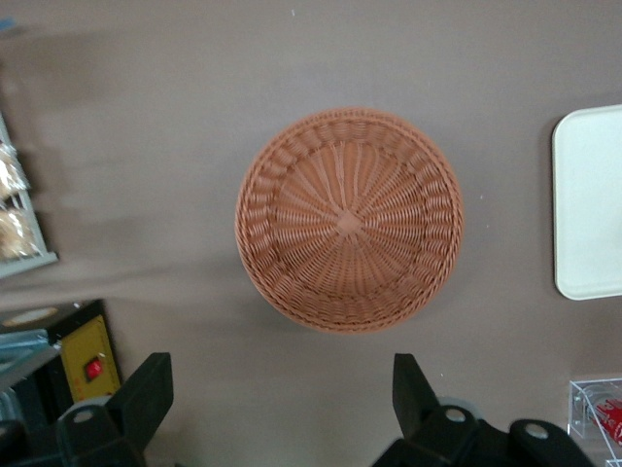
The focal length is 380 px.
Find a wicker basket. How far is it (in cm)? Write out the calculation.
Pixel: (348, 214)
Edges: (236, 220), (462, 220)
Span in pixels = 462 − 236 = 226 px
True span ≈ 28.9 cm
Depth = focal length × true span / span in pixels = 380 × 28.9 / 226 = 48.6 cm
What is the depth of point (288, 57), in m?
0.503
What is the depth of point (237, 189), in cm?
53.5
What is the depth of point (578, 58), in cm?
49.5
